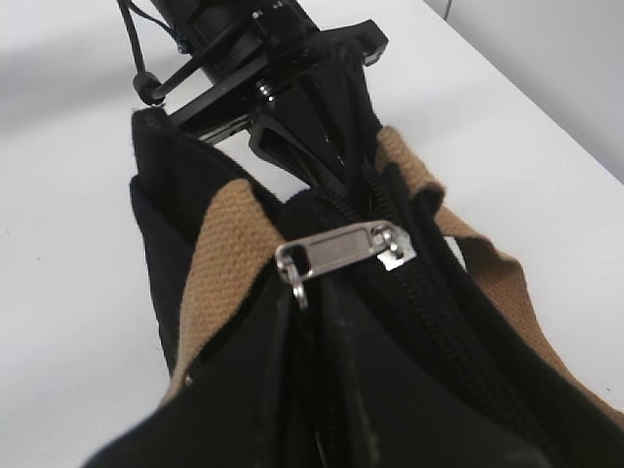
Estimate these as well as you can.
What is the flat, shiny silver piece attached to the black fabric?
It is a metal zipper pull.

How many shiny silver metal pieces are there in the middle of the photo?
One

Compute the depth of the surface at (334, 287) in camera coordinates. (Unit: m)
about 0.110 metres

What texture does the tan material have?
A fine, woven fabric texture

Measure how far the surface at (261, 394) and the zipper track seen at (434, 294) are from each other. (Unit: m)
about 0.054 metres

